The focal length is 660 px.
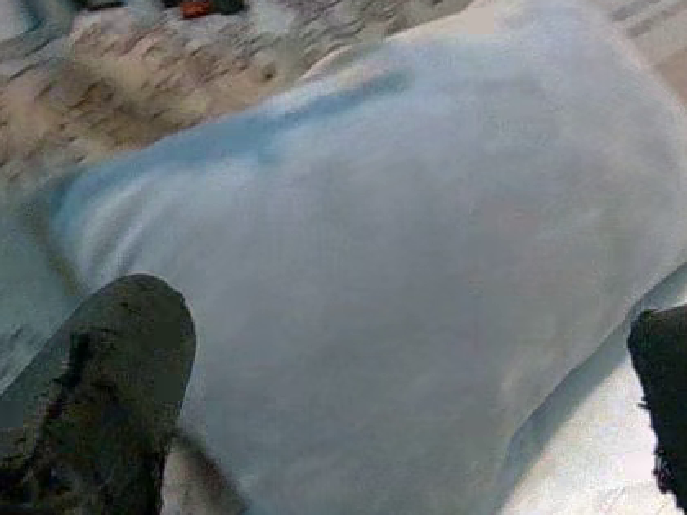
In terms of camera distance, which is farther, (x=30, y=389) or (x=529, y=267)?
(x=529, y=267)

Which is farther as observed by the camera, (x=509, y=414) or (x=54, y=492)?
(x=509, y=414)

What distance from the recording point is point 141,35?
0.36 m

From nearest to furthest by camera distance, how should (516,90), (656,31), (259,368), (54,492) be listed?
1. (54,492)
2. (259,368)
3. (516,90)
4. (656,31)

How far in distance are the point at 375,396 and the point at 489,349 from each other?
6.3 centimetres

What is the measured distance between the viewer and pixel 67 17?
0.909ft

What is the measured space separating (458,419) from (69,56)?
26.2 cm

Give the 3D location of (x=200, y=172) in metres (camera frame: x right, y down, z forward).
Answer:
(-0.066, -0.039, 0.312)

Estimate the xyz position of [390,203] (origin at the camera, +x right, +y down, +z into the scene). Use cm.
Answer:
(2.2, -2.5, 31.0)

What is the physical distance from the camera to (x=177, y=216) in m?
0.30

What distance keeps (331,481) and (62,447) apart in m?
0.24

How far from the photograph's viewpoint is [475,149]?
0.33 m

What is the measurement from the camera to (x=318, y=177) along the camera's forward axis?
1.017 feet

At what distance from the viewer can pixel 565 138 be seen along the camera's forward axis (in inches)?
14.10

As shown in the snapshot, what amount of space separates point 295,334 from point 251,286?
28 millimetres

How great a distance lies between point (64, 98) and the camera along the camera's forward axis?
13.27 inches

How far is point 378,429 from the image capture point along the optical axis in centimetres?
29.4

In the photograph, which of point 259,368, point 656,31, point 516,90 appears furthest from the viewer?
point 656,31

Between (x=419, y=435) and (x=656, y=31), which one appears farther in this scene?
(x=656, y=31)

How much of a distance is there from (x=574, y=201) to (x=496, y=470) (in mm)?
145

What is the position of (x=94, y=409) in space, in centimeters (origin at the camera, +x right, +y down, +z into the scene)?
(-2.6, 1.6, 7.0)

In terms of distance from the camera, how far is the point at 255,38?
1.294ft

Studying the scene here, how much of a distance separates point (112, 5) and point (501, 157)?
0.19 m
